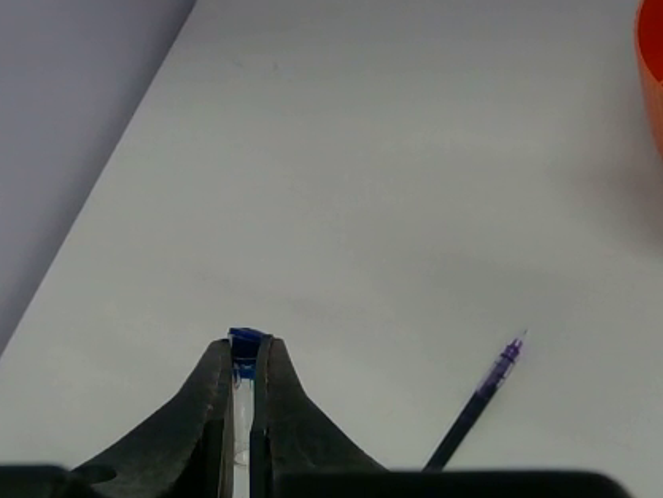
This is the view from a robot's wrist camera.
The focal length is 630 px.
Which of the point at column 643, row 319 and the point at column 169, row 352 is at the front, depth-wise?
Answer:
the point at column 643, row 319
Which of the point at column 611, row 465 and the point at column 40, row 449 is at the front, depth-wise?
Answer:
the point at column 611, row 465
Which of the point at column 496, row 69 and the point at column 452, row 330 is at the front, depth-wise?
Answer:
the point at column 452, row 330
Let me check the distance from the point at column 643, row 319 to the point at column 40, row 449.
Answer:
470 mm
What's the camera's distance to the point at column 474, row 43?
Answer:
501 mm
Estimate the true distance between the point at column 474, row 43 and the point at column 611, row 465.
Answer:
322 mm
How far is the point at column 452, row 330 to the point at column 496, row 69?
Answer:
205 mm
